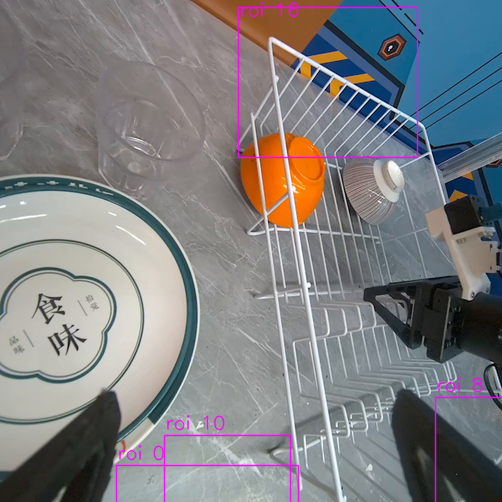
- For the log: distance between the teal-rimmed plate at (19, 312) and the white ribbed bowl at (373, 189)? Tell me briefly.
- Somewhere around 444 mm.
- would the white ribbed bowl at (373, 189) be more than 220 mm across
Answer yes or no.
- no
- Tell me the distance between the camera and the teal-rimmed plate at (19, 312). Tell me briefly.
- 192 mm, roughly.
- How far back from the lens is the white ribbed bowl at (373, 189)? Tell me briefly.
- 442 mm.
